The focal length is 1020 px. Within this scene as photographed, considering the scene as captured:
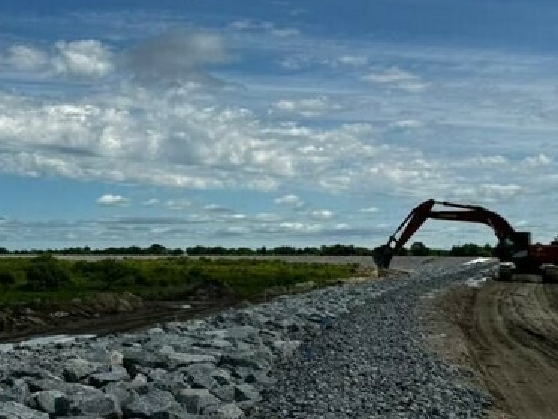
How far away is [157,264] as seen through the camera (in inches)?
2792

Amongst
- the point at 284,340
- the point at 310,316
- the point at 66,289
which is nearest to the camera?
the point at 284,340

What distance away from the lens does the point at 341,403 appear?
12712 millimetres

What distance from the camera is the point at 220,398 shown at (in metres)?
13.0

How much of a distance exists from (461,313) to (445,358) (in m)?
11.1

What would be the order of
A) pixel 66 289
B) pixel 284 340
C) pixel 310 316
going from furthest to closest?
pixel 66 289
pixel 310 316
pixel 284 340

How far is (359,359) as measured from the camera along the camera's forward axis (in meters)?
17.1

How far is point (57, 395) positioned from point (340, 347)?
318 inches

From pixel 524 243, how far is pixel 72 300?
68.9 ft

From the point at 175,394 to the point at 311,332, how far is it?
36.5ft

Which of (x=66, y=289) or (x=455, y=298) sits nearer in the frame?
(x=455, y=298)

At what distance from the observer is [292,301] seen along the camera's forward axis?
111 ft

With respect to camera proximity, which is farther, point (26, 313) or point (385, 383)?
point (26, 313)

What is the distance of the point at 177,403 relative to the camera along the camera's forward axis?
1205 cm

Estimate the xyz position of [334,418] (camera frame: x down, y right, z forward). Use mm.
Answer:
(2377, 619, 11678)

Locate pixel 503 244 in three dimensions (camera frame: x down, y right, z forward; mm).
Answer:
(1577, 9717, 46174)

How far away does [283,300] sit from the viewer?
117 feet

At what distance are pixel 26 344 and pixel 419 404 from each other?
14.0m

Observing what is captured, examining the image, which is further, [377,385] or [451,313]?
[451,313]

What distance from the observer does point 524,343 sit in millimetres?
22984

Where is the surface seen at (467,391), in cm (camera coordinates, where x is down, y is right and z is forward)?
(258, 264, 1480)

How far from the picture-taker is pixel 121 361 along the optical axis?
1580cm

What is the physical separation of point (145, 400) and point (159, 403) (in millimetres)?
203
